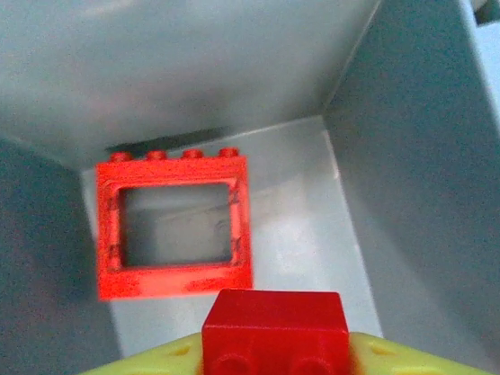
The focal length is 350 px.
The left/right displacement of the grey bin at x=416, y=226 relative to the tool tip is 4.7 cm to the right.
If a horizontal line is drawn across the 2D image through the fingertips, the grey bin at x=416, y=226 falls above it.
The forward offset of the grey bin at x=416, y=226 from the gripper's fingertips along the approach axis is 3.9 cm.
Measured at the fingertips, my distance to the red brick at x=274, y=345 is 1.8 cm.
